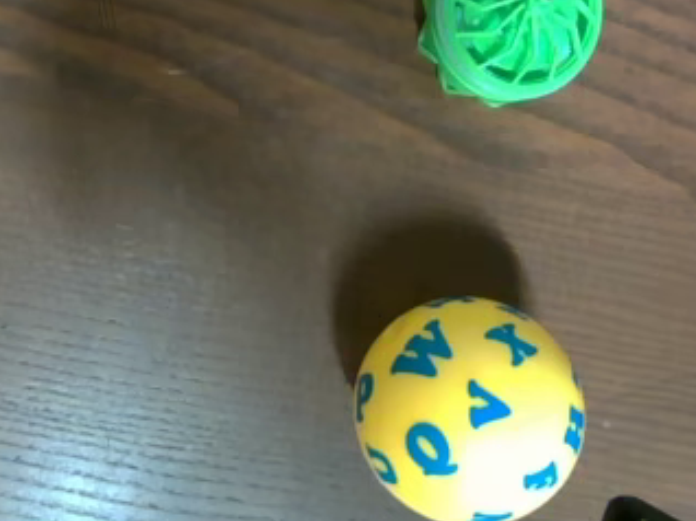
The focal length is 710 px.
Tell me which way the yellow ball should move sideways to be centred in the frame.
left

Would a 0.1 meters gap between the fingers be wide enough for the yellow ball?
yes

